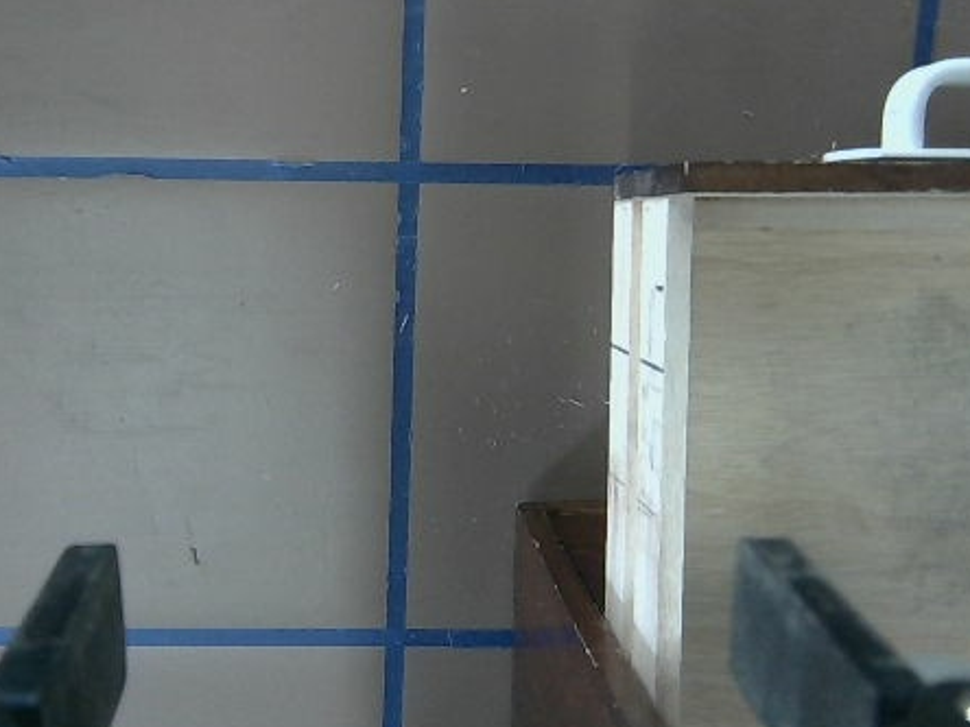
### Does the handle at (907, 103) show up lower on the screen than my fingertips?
no

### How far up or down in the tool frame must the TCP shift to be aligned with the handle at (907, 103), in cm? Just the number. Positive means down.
-6.6

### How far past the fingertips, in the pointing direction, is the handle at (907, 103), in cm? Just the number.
20.0

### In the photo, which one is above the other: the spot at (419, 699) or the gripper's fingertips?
the gripper's fingertips

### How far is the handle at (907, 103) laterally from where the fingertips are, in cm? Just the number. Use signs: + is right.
16.8

